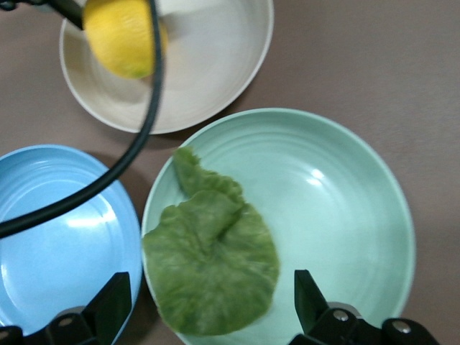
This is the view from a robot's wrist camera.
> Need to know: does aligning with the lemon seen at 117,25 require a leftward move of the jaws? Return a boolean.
True
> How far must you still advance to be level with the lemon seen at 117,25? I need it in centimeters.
5.5
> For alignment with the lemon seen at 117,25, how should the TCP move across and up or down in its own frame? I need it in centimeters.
left 7.1 and up 16.2
